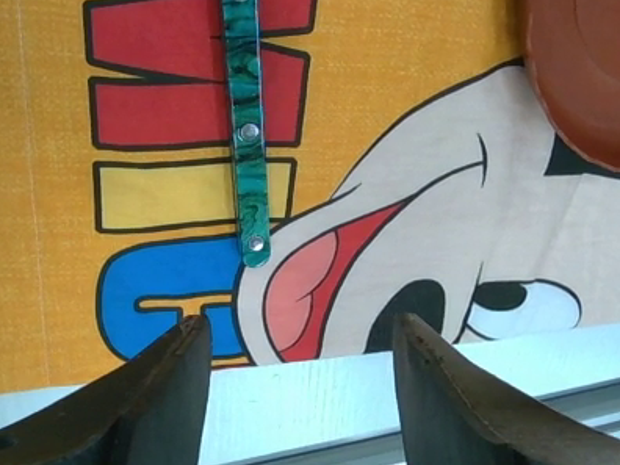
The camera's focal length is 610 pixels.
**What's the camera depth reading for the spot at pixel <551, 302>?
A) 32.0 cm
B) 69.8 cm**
A

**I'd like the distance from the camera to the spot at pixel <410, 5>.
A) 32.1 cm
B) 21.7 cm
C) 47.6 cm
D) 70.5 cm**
B

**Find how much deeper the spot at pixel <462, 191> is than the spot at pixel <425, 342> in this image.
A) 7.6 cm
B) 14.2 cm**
B

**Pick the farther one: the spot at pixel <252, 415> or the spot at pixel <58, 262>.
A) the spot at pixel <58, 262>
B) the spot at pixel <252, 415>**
B

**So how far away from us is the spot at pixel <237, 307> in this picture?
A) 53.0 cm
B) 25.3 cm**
B

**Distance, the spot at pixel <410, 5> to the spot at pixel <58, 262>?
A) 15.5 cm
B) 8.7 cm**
A

